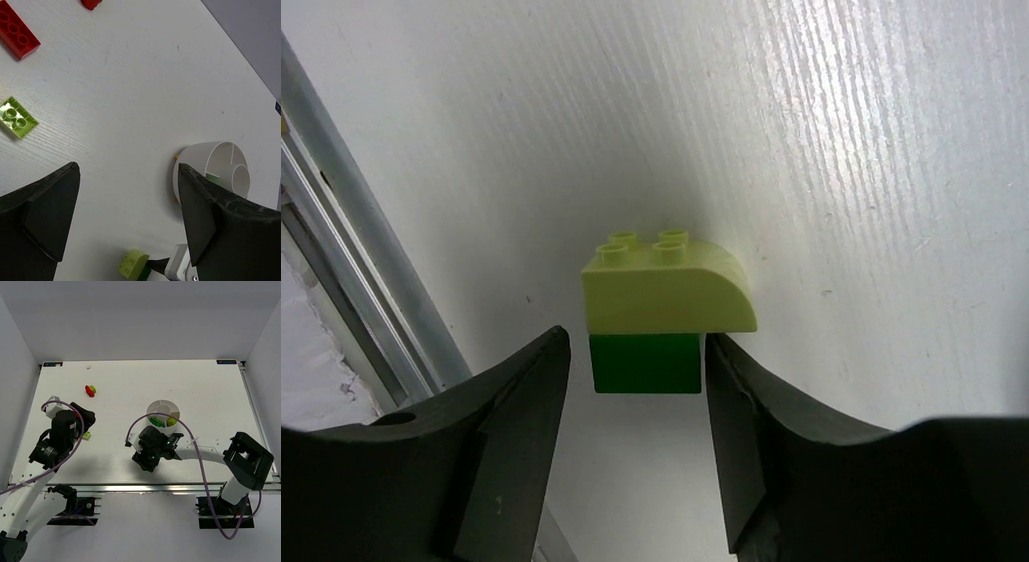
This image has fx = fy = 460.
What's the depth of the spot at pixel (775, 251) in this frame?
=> 147 millimetres.
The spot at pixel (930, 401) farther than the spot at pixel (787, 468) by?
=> It's 97 millimetres deeper.
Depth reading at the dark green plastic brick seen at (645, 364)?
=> Close to 132 millimetres.
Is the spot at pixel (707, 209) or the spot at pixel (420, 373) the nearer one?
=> Going with the spot at pixel (707, 209).
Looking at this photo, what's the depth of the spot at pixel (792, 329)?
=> Roughly 155 millimetres from the viewpoint.
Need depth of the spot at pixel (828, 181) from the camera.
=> It's 138 millimetres away.
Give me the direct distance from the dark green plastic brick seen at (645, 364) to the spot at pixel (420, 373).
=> Roughly 113 millimetres.
